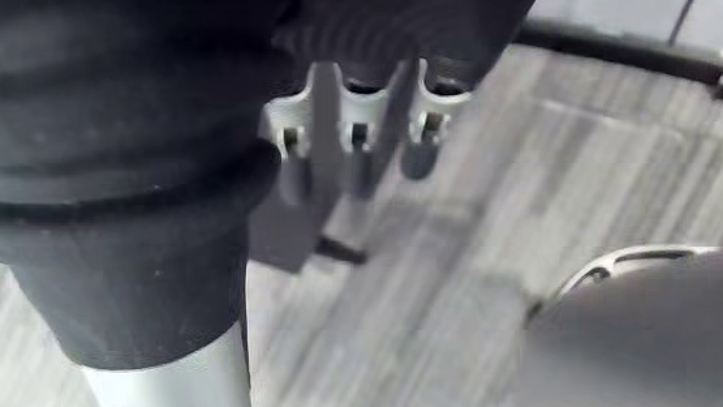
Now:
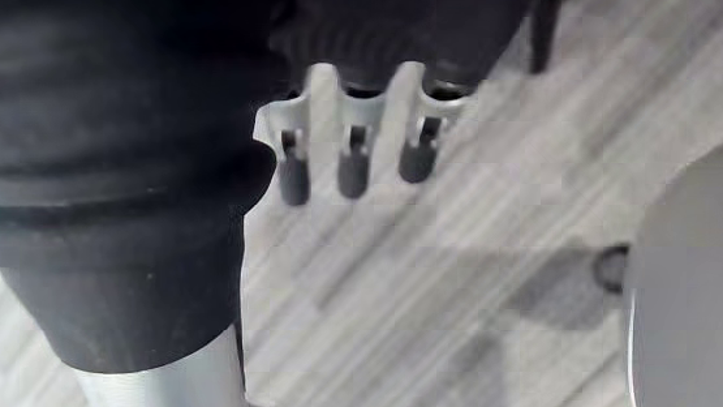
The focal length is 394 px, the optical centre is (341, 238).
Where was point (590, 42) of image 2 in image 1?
[414, 213]
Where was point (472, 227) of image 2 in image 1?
[353, 396]
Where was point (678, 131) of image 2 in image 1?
[499, 284]
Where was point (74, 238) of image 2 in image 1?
on the gripper
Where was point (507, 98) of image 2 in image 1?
[359, 270]
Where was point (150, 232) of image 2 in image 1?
on the gripper
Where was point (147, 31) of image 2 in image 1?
on the gripper
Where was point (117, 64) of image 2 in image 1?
on the gripper
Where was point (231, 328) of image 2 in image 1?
on the gripper
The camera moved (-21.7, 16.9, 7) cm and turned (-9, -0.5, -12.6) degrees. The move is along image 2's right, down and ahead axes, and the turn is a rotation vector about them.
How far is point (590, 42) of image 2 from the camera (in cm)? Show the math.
Same point in image 1: (414, 213)
Lens distortion: small
Without the rotation = (414, 213) rotated by (9, 0.5, 12.6) degrees = (430, 168)
Disparity in x = 430 − 590 = -160 px
Pixels from centre = 430 − 341 = 89 px
Depth = (focal length × move right − pixels from centre × move ahead) ÷ disparity = (394 × (-21.7) − 89 × 7) ÷ (-160) = (-8549.8 − 623) ÷ (-160) = -9172.8 ÷ (-160) = 57.3 cm
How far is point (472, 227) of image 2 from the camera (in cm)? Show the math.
Same point in image 1: (353, 396)
Lens distortion: small
Without the rotation = (353, 396) rotated by (9, 0.5, 12.6) degrees = (329, 328)
Disparity in x = 329 − 472 = -143 px
Pixels from centre = 329 − 341 = -12 px
Depth = (focal length × move right − pixels from centre × move ahead) ÷ disparity = (394 × (-21.7) − (-12) × 7) ÷ (-143) = (-8549.8 − (-84)) ÷ (-143) = -8465.8 ÷ (-143) = 59.2 cm
